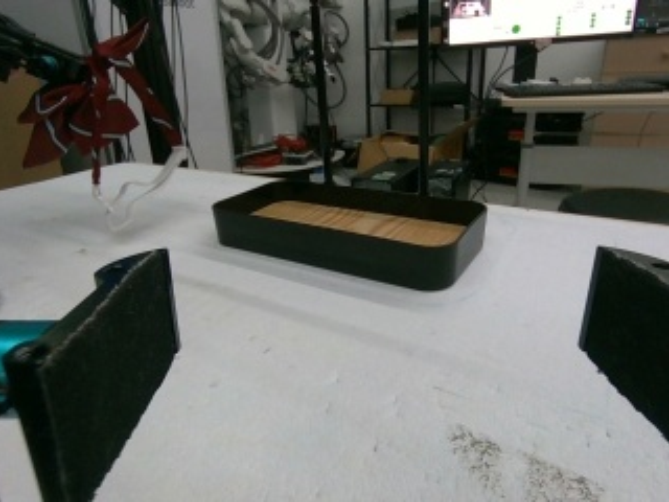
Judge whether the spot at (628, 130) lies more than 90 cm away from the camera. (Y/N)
Y

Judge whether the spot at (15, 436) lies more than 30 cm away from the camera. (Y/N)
N

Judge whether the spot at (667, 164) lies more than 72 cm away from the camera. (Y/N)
Y

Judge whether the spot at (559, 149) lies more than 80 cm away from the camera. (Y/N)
Y

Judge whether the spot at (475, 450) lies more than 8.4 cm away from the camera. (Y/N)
Y

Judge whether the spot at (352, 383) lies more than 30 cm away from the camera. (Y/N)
N

